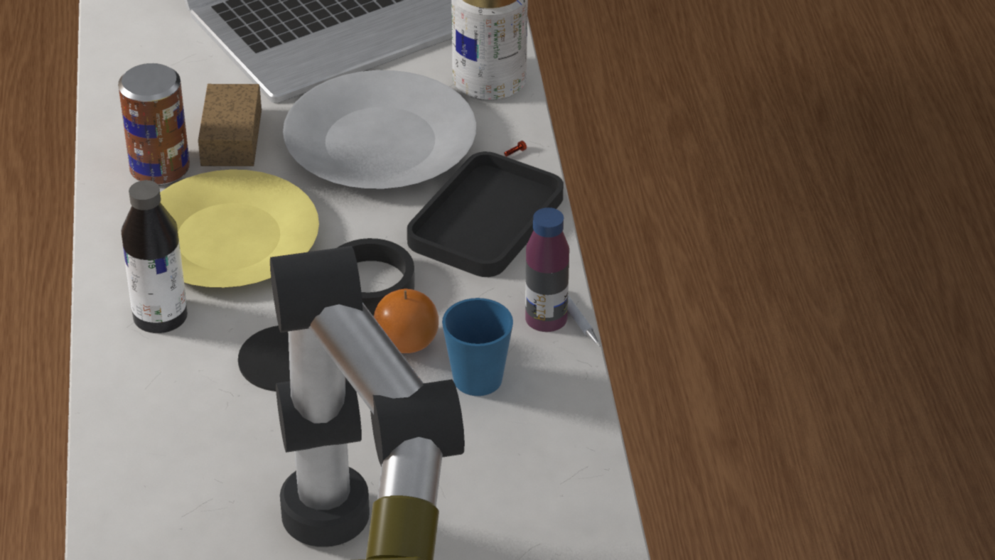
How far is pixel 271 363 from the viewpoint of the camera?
7.519ft

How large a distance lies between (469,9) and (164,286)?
495 mm

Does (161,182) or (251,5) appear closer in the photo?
(161,182)

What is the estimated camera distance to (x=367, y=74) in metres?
2.623

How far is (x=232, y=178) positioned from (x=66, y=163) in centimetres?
131.3

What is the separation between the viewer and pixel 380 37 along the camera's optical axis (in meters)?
2.693

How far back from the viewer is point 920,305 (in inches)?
137.29

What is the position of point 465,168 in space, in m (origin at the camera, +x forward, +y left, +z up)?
(2.503, 0.034, 0.122)

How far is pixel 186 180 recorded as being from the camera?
2.487 m

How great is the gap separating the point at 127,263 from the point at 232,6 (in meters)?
0.551

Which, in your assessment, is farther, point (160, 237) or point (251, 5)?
point (251, 5)

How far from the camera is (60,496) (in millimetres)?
3188

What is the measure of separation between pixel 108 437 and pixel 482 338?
376 millimetres

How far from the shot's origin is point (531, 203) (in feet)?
8.138

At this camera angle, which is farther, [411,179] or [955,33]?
[955,33]

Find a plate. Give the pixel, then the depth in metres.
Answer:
[379,129], 2.575 metres

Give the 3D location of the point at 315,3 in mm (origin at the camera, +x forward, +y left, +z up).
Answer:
(2742, 217, 329)

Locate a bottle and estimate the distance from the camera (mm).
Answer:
[153, 261], 2267 mm

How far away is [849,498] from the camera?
10.462ft
